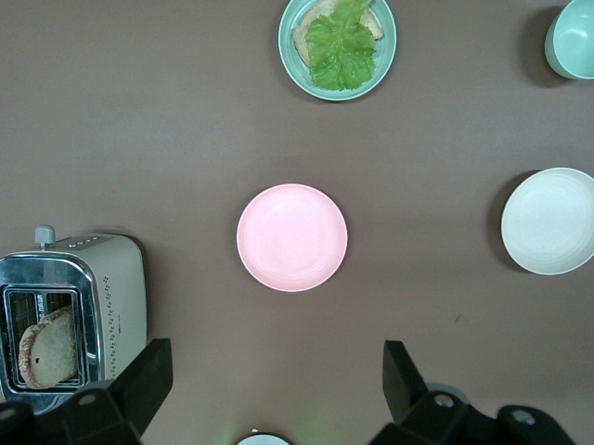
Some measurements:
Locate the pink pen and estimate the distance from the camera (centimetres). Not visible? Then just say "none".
none
